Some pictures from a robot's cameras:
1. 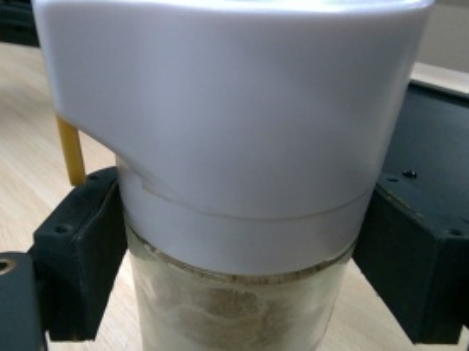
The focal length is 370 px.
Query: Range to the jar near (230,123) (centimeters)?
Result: 5.5 centimetres
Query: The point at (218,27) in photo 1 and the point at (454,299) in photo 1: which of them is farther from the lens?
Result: the point at (454,299) in photo 1
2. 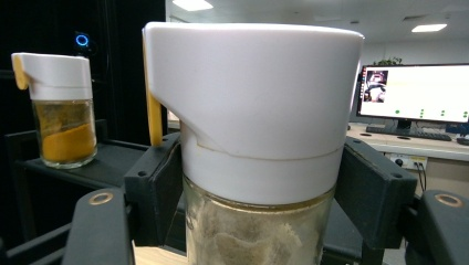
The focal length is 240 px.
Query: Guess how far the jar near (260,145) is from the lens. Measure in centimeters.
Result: 6.0 centimetres
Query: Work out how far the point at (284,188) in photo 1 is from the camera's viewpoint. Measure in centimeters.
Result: 6.3 centimetres
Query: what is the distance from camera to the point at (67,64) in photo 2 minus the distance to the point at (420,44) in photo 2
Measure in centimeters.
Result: -386.2 centimetres
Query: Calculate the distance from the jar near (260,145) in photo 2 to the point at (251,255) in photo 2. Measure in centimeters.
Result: 3.6 centimetres
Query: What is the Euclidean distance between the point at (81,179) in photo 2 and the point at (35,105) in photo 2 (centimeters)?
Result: 8.9 centimetres
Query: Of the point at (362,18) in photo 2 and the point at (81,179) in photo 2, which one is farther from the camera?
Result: the point at (362,18) in photo 2
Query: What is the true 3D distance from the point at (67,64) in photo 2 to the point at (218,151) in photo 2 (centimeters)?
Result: 25.1 centimetres
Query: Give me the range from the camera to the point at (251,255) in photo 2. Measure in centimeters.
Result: 7.2 centimetres
